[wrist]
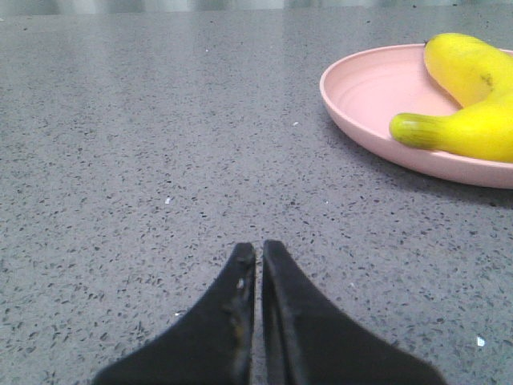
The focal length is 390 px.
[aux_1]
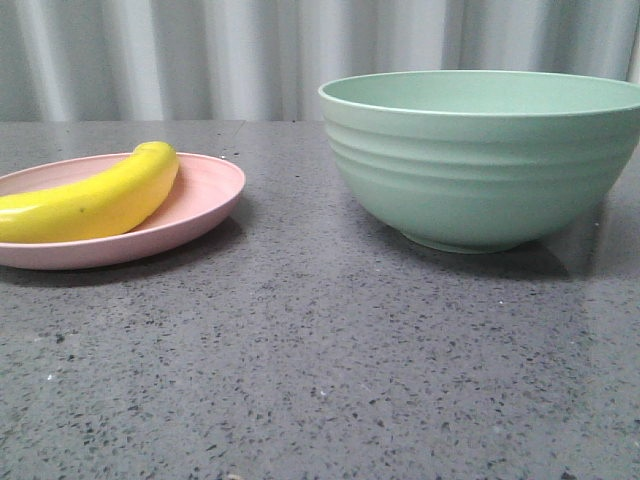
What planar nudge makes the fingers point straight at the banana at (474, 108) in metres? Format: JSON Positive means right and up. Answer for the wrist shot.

{"right_m": 0.116, "up_m": 0.032}

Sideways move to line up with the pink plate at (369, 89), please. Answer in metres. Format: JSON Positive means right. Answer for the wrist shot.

{"right_m": 0.096}

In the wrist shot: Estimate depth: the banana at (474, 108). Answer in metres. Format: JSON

{"answer_m": 0.209}

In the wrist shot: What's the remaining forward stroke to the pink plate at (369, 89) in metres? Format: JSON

{"answer_m": 0.231}

